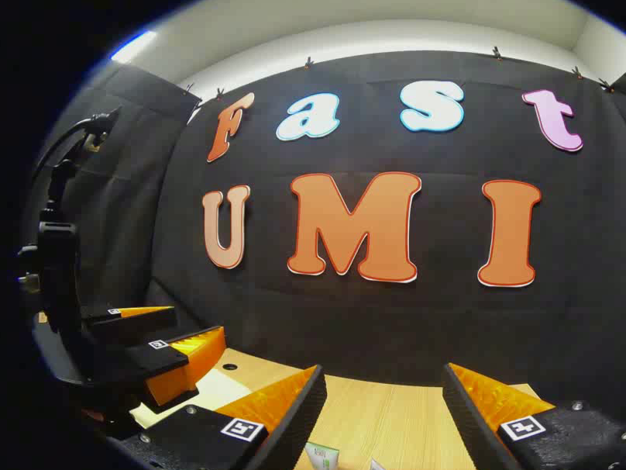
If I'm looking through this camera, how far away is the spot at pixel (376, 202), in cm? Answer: 62.2
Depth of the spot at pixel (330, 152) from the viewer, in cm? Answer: 70.3
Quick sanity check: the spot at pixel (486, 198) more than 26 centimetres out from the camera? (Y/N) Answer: Y
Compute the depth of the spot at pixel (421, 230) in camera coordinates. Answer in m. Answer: 0.570
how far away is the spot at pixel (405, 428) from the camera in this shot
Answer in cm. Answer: 37.7
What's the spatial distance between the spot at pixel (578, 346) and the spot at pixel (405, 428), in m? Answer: 0.576
